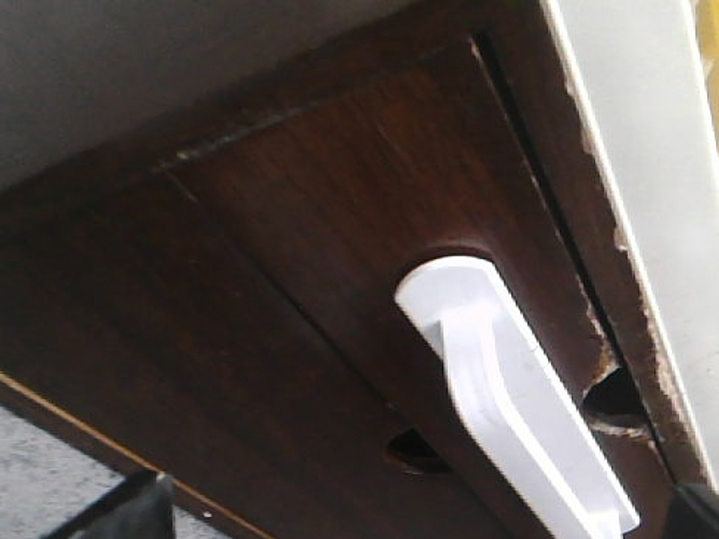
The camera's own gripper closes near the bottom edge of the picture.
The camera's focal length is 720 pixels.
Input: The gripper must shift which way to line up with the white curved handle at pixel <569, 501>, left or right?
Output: To grasp the white curved handle at pixel <569, 501>, the jaws have to slide right.
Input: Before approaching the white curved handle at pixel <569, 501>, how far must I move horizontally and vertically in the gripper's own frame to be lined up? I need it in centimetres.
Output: To line the gripper up with the white curved handle at pixel <569, 501> in its own frame, it should move 4.9 cm right and 6.5 cm down.
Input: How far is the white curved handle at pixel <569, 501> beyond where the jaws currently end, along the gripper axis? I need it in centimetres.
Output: The approach depth from the fingertips to the white curved handle at pixel <569, 501> is about 10.3 cm.
